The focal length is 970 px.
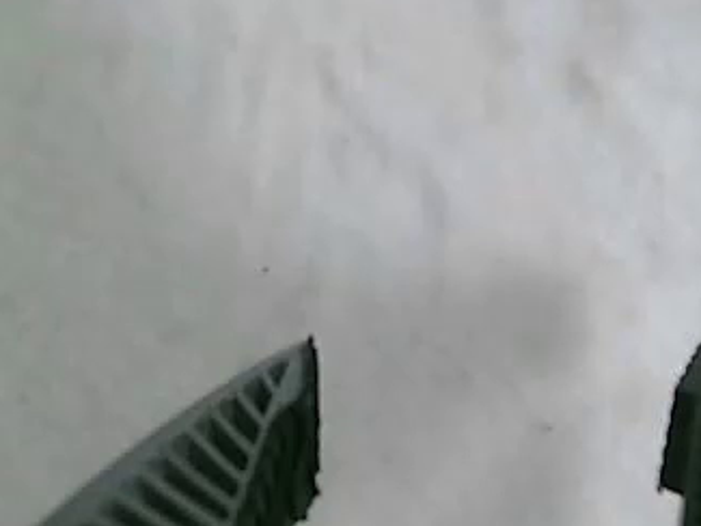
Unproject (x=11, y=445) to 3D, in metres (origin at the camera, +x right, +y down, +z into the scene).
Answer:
(-0.056, 0.030, 0.165)

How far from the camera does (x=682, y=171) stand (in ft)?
0.46

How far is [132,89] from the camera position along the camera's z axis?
0.16m

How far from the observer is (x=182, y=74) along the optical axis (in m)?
0.16

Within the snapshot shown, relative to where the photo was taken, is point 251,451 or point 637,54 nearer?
point 251,451

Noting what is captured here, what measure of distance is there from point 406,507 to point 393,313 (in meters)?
0.03

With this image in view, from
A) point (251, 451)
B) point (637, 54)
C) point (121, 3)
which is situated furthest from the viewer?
point (121, 3)

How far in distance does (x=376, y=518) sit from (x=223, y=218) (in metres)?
0.05

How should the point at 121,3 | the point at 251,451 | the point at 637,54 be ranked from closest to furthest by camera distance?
the point at 251,451 < the point at 637,54 < the point at 121,3

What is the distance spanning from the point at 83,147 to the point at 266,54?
3.5 cm

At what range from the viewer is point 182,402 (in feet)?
0.52

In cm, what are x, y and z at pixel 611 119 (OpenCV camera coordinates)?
(3.9, -2.1, 14.2)

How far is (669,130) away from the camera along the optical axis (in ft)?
0.46

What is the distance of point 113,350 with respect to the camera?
0.16m

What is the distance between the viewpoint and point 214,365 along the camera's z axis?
0.515 ft

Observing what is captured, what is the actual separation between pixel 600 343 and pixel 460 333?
21 millimetres

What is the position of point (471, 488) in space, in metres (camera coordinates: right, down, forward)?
(0.018, 0.033, 0.147)

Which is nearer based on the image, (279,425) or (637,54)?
(279,425)

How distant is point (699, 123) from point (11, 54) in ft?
0.37

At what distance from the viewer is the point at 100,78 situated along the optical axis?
0.532 feet

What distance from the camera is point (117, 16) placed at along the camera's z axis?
161 mm

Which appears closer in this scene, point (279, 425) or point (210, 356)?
point (279, 425)
